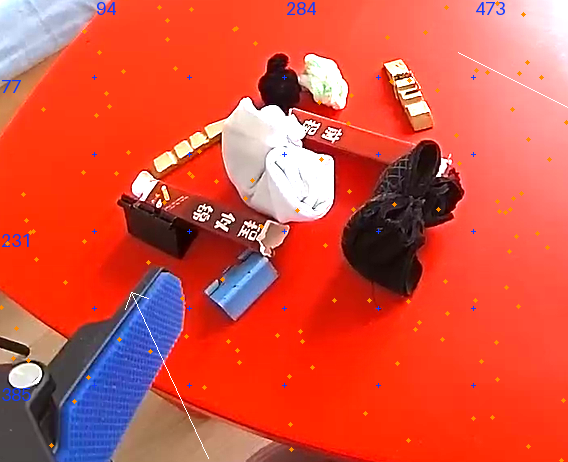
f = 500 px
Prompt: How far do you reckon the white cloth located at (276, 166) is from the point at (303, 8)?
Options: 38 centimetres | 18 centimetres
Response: 18 centimetres

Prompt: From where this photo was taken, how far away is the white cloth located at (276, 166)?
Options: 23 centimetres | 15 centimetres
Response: 23 centimetres

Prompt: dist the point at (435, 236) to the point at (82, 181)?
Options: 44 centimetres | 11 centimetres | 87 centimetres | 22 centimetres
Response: 22 centimetres

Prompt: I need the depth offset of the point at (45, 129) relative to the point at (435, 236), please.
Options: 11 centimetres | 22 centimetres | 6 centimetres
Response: 11 centimetres

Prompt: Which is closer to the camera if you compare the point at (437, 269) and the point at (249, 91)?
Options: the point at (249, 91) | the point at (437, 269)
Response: the point at (437, 269)

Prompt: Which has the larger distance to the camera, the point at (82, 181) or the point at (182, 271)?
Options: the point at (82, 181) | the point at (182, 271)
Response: the point at (82, 181)

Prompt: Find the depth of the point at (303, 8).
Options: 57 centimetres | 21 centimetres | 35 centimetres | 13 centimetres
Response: 35 centimetres

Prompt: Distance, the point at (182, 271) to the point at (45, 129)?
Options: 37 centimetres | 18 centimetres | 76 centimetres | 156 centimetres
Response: 18 centimetres

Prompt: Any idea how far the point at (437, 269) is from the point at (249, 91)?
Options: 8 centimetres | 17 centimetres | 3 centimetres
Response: 17 centimetres

